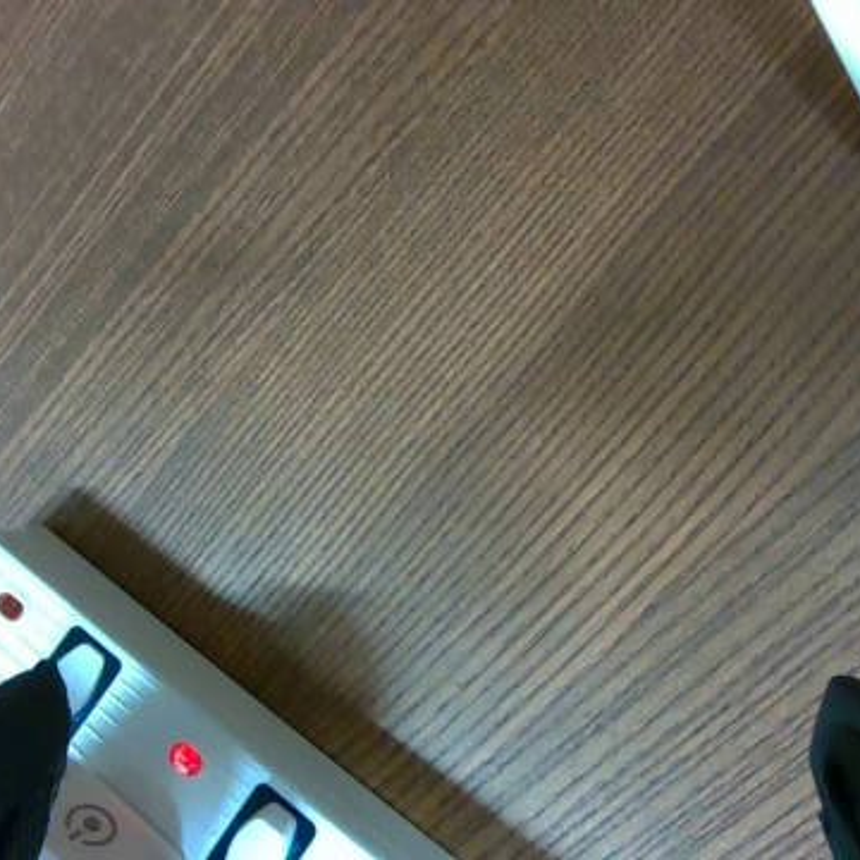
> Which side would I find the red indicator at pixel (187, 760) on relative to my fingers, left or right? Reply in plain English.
Left, judging by the image.
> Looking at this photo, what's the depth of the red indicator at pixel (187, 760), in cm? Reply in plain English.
It's about 15.8 cm away.
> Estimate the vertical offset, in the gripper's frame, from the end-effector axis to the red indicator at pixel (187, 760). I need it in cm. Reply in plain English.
Shift 5.6 cm down to line up.
